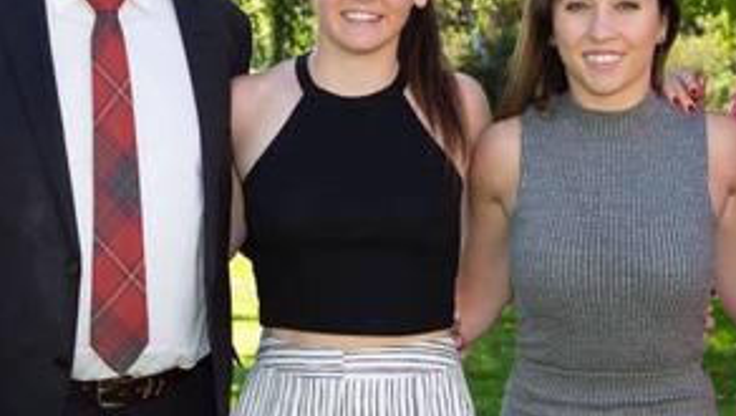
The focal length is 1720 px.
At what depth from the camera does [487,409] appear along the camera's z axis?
10.1 meters

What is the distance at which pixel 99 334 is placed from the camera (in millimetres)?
3892

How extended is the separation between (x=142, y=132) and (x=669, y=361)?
1.31m

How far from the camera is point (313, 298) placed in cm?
396

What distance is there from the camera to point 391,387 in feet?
12.8

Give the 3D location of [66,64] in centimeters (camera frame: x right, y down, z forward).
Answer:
(-71, -34, 399)

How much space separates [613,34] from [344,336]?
920mm

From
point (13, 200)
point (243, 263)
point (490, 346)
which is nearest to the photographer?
point (13, 200)

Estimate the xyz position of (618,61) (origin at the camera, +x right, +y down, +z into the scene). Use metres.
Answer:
(0.57, -0.33, 3.93)

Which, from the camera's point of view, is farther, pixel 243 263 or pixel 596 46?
pixel 243 263

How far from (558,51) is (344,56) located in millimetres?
506

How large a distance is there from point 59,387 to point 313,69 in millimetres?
985

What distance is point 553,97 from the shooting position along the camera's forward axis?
13.6 ft

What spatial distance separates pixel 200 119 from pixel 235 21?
398 mm

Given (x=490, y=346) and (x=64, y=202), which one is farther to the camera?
(x=490, y=346)

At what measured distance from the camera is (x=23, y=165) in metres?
3.83

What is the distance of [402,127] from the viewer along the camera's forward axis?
13.4 ft

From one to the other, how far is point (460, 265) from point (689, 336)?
0.59 metres

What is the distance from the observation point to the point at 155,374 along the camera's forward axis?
399 centimetres

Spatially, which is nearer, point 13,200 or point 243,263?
point 13,200

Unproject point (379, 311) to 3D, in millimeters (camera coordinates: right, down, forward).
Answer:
(25, 235, 3951)

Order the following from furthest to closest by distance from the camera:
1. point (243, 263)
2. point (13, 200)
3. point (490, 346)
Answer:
point (243, 263) > point (490, 346) > point (13, 200)

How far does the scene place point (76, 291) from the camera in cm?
383
